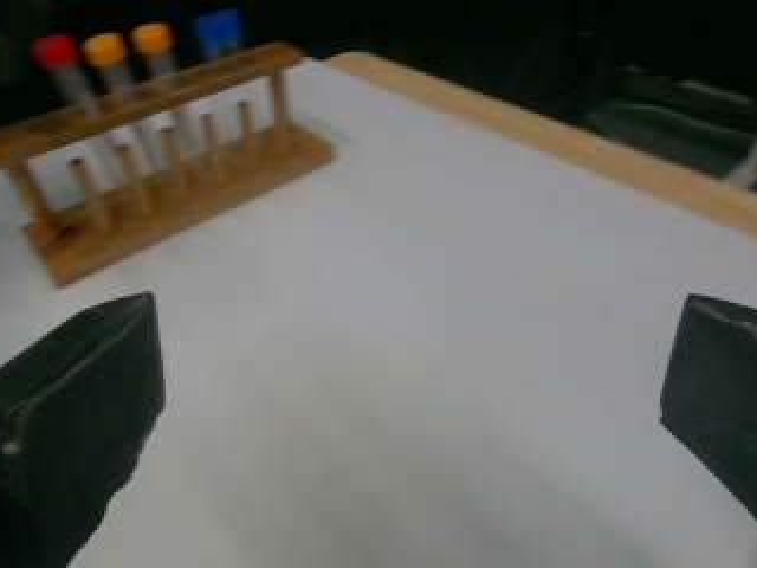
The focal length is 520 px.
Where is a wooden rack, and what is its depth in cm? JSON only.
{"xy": [124, 218], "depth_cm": 37.1}
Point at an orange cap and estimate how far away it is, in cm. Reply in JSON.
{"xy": [102, 48], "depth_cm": 32.1}
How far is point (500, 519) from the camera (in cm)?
22.8
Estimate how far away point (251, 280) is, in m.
0.34
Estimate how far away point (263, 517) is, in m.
0.23
